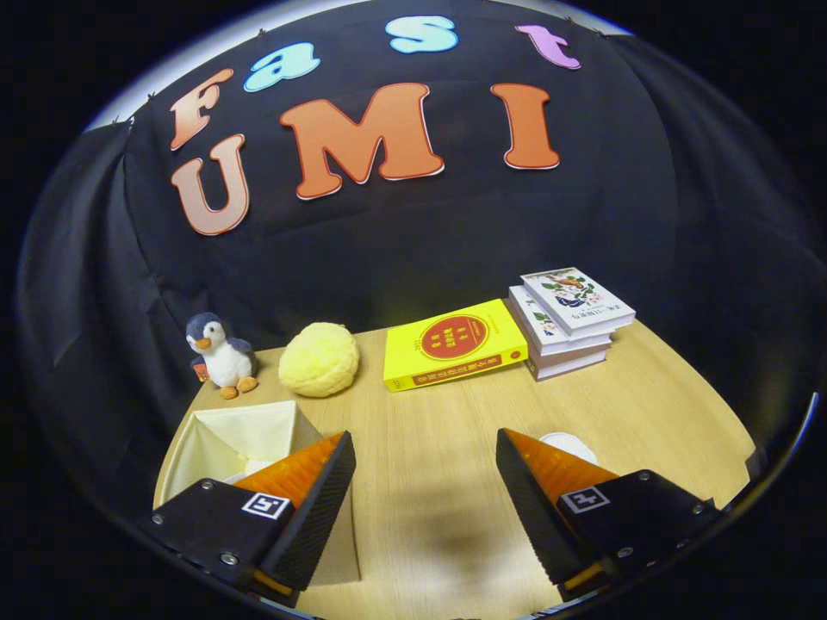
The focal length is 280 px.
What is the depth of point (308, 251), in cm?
68.7
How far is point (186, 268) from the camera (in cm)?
69.2
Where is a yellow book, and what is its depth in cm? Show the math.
Location: (468, 341)
Opposite edges: (384, 364), (518, 327)
Apparent size = √((518 - 384)² + (364 - 327)²) = 139 px
Physical size ≈ 25.9 cm
Depth = focal length · physical size / apparent size = 280 · 25.9 / 139 = 52.2 cm
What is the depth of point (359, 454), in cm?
38.5
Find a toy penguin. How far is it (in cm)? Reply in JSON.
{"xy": [226, 354], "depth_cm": 52.2}
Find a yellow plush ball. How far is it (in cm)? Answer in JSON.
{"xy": [319, 364], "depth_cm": 46.6}
